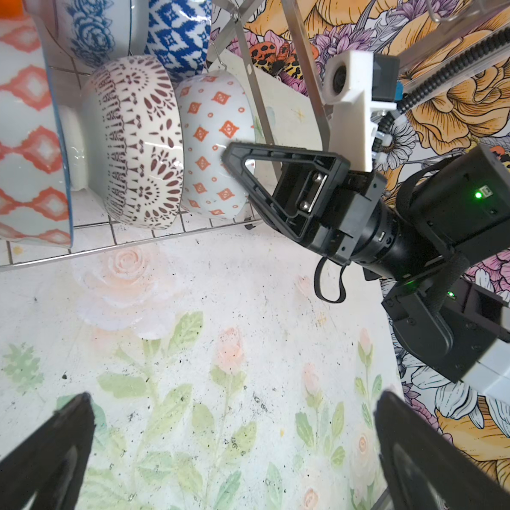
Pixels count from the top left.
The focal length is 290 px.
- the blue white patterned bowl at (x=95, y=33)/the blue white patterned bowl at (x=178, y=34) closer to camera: The blue white patterned bowl at (x=95, y=33)
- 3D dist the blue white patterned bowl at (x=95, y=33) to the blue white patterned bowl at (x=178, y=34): 63 millimeters
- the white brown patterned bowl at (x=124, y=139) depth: 163 millimeters
